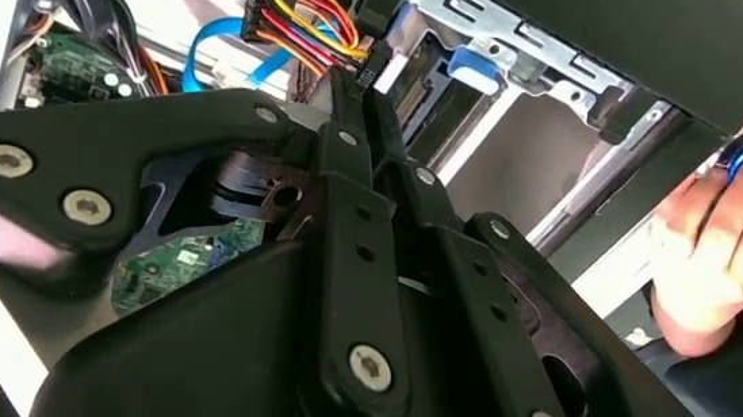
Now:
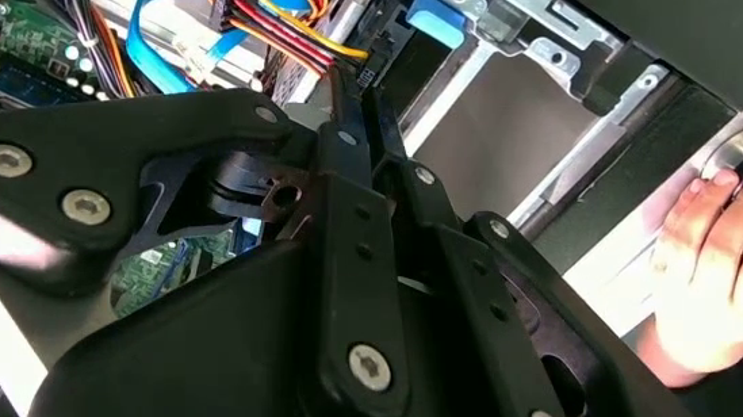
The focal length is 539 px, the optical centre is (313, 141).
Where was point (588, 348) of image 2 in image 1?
on the gripper
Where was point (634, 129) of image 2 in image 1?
[643, 153]
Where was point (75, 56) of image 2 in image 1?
[114, 82]
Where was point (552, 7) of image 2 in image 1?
[574, 61]
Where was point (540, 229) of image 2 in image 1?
[563, 238]
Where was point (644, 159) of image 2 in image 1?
[652, 178]
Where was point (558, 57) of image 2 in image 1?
[577, 95]
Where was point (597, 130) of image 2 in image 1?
[611, 155]
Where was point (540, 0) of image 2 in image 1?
[564, 57]
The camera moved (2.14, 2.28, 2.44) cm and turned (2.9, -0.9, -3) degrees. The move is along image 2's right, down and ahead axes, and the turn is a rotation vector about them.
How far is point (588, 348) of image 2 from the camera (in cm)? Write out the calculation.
In image 1: it moves with the camera, so can't triangulate
Estimated depth ≈ 9.8 cm
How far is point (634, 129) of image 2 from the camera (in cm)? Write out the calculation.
In image 1: (643, 153)
Lens distortion: small
Without the rotation = (643, 153) rotated by (-2.9, 0.9, 3) degrees = (654, 198)
Shift in y = 198 - 129 = 69 px
Pixels from centre = 198 - 141 = 57 px
Depth = (focal length · move down - pixels from centre · move ahead) / shift = (539 · 2.28 - 57 · 2.44) / 69 = (1228.92 - 139.08) / 69 = 1089.84 / 69 = 15.8 cm
